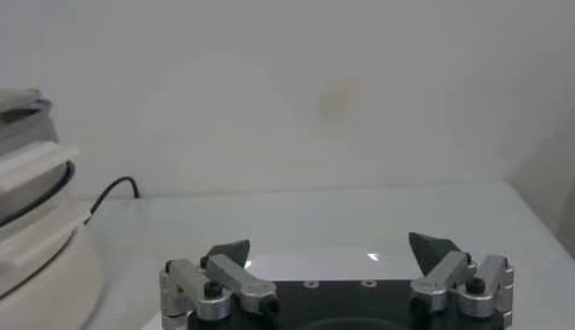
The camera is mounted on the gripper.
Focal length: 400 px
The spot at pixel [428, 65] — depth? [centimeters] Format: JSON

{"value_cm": 55.2}

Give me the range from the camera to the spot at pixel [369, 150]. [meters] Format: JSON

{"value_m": 0.618}

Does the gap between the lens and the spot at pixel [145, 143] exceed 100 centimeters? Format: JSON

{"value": false}

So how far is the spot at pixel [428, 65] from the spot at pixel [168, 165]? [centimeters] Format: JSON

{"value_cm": 44.3}

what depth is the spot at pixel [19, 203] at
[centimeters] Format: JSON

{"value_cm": 34.6}

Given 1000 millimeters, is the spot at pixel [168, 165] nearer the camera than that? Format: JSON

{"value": true}

